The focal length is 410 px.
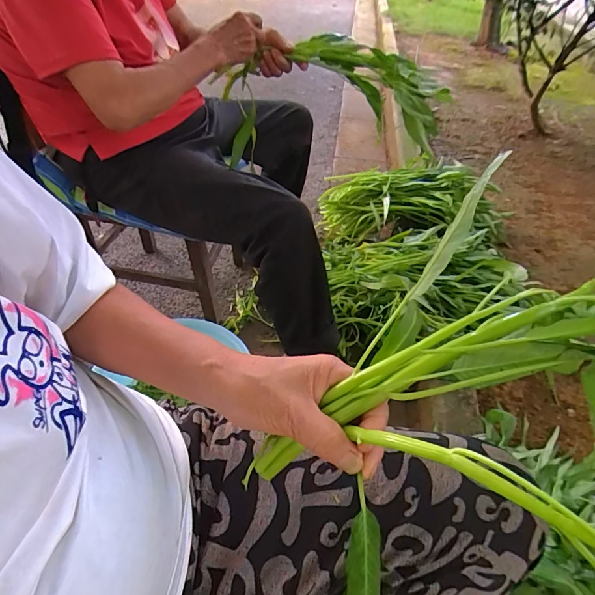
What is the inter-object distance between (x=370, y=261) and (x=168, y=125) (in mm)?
595

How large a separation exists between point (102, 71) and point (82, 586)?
2.067 feet

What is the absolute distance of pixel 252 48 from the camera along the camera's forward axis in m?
0.732

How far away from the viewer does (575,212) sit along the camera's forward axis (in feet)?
5.080

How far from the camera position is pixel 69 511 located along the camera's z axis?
0.249m

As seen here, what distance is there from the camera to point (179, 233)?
31.33 inches

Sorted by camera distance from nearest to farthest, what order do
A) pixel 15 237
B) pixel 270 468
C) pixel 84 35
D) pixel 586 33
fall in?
pixel 15 237 < pixel 270 468 < pixel 84 35 < pixel 586 33

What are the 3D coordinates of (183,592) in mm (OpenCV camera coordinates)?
(-85, 219, 304)

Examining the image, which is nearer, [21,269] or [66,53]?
[21,269]

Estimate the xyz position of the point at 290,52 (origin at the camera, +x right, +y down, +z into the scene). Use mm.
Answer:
(-13, -460, 770)

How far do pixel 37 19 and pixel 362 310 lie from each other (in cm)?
81.3

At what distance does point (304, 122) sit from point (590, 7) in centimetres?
144.1

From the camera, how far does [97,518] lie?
259 mm

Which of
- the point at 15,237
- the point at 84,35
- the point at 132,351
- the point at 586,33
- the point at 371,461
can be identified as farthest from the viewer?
the point at 586,33

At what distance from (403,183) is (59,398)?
1.180 m

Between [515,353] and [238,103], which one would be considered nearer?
[515,353]

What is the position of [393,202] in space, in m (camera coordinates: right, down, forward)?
(0.291, -0.287, 1.242)

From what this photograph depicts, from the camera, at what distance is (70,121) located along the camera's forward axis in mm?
703

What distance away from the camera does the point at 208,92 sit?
90.0cm

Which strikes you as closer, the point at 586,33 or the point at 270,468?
the point at 270,468

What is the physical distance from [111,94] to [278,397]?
0.550 meters

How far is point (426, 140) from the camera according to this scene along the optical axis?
2.666 feet

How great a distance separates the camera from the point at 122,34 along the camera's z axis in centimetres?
65.8
